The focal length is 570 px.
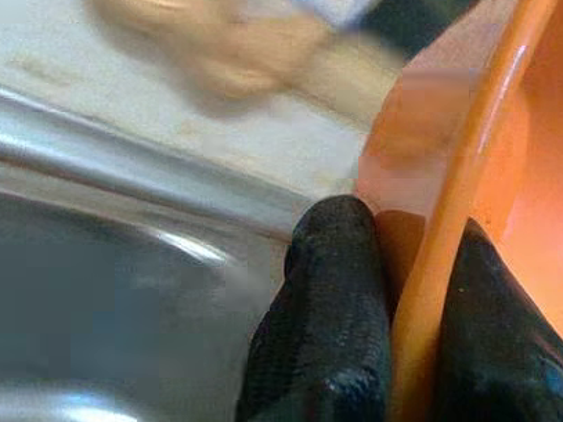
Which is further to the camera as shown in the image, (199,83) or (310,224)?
(199,83)

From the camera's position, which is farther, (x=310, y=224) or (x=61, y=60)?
(x=61, y=60)

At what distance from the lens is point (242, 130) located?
17.85 inches

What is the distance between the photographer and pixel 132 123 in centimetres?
41.2

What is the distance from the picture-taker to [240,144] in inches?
18.12

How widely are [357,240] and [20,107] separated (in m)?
0.338

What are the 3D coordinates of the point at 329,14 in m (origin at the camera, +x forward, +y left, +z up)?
(0.380, -0.033, 0.136)

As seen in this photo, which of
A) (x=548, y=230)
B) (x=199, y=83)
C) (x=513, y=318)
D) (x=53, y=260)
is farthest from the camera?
(x=199, y=83)

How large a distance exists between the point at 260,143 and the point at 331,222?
0.395 meters

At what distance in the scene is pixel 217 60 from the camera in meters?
0.396

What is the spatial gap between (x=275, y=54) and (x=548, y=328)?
37.3cm

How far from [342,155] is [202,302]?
20.3 centimetres

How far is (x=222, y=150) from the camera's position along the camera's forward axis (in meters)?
0.455

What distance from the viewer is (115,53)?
0.380 meters

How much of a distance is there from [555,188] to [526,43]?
0.135m

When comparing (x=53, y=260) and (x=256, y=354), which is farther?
(x=53, y=260)

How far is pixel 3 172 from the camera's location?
32.8 cm

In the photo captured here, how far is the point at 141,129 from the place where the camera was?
41.6cm

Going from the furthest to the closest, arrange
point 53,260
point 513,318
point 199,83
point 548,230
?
point 199,83, point 53,260, point 548,230, point 513,318

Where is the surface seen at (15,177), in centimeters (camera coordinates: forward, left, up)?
(32.9, 14.8, 1.9)

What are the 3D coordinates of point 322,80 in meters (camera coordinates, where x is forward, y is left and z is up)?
(0.464, -0.035, 0.109)

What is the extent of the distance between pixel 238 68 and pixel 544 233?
0.278 meters

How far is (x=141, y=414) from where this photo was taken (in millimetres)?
407
